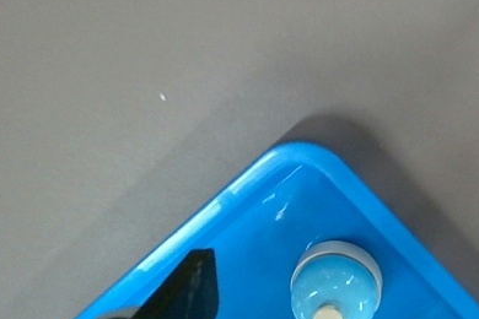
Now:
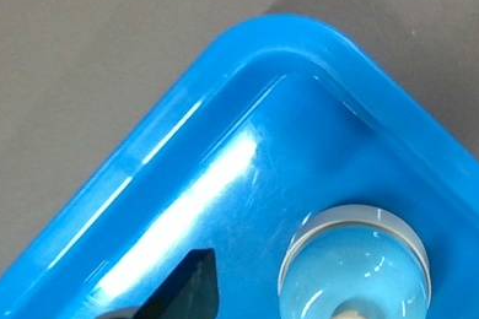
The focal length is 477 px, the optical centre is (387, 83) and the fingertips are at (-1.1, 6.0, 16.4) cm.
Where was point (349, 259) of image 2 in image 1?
[333, 275]
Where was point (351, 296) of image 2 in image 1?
[331, 297]
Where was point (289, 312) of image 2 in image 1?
[296, 301]
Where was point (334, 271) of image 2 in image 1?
[323, 281]
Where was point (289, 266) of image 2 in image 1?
[298, 274]
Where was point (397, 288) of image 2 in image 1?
[358, 295]
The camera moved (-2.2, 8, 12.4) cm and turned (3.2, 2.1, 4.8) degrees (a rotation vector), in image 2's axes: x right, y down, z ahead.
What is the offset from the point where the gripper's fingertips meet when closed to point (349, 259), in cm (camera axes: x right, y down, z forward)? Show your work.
Match in image 1: (333, 275)
Lens distortion: small
Corrected for the turn = (333, 275) rotated by (-3.2, -2.1, -4.8) degrees = (332, 312)
Disparity in y = 312 − 259 = 53 px
Pixels from centre = 312 − 83 = 229 px
Depth = (focal length × move down − pixels from centre × move ahead) / disparity = (477 × 8 − 229 × 12.4) / 53 = (3816 − 2839.6) / 53 = 976.4 / 53 = 18.4 cm
Right of the camera = (x − centre x) × depth / focal length = (349 − 387) × 18.4 / 477 = -1.5 cm
Down from the camera = (y − centre y) × depth / focal length = (259 − 83) × 18.4 / 477 = 6.8 cm
From the fingertips = (right, down, depth) − fingertips = (-1.5, 6.8, 18.4) − (-1.1, 6.0, 16.4) = (-0.4, 0.8, 2.0) cm
Would the fingertips close on that exact spot? no
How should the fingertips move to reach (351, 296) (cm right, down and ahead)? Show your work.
Match in image 1: (331, 297)
Lens distortion: small
Corrected for the turn = (331, 297) rotated by (-3.2, -2.1, -4.8) degrees = (331, 336)
Disparity in y = 336 − 296 = 40 px
Pixels from centre = 336 − 83 = 253 px
Depth = (focal length × move down − pixels from centre × move ahead) / disparity = (477 × 8 − 253 × 12.4) / 40 = (3816 − 3137.2) / 40 = 678.8 / 40 = 17.0 cm
Right of the camera = (x − centre x) × depth / focal length = (351 − 387) × 17.0 / 477 = -1.3 cm
Down from the camera = (y − centre y) × depth / focal length = (296 − 83) × 17.0 / 477 = 7.6 cm
From the fingertips = (right, down, depth) − fingertips = (-1.3, 7.6, 17.0) − (-1.1, 6.0, 16.4) = (-0.2, 1.6, 0.6) cm
Would the fingertips close on that exact spot? maybe
